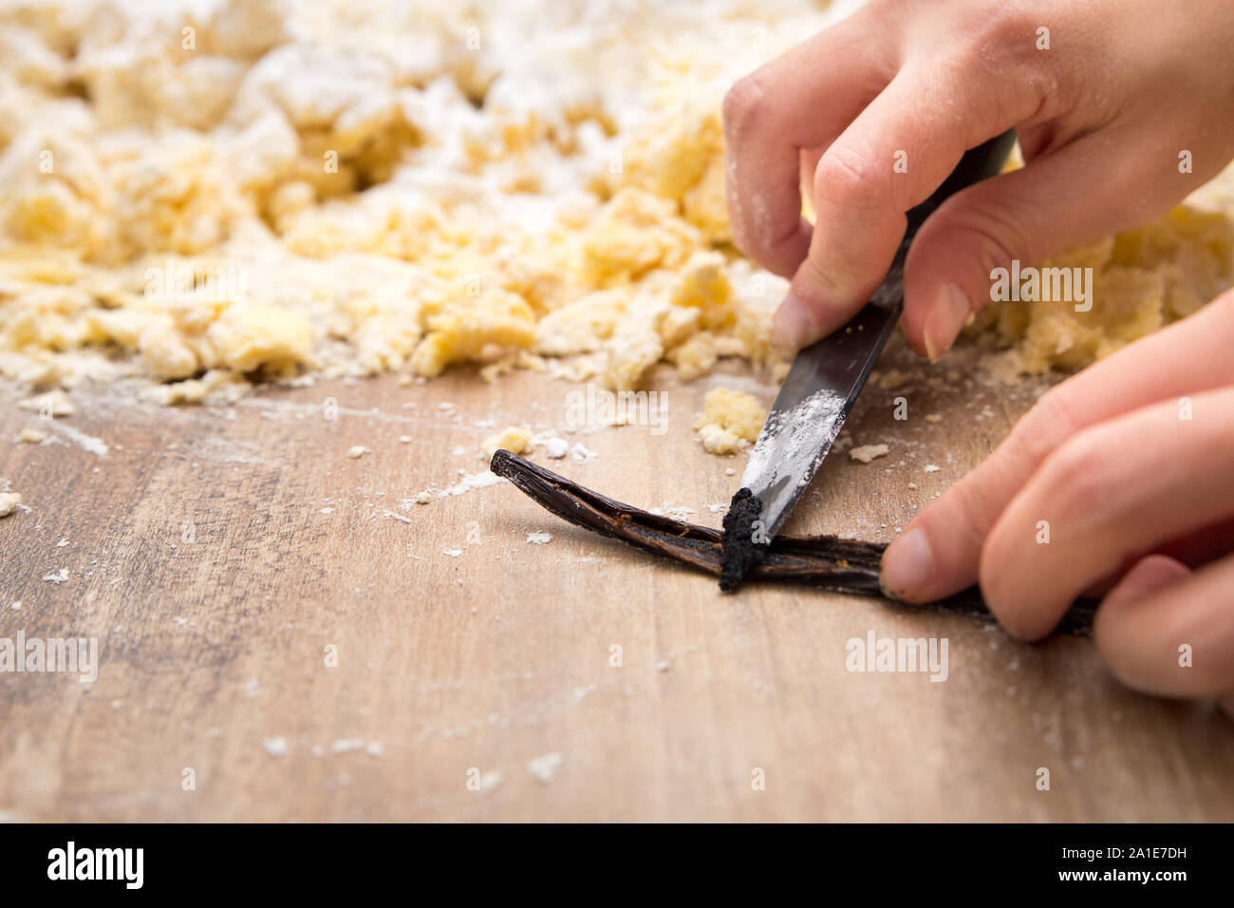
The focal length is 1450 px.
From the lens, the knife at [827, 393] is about 31.5cm away.
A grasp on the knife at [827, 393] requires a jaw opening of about 1.5cm.
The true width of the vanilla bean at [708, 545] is 0.8cm.
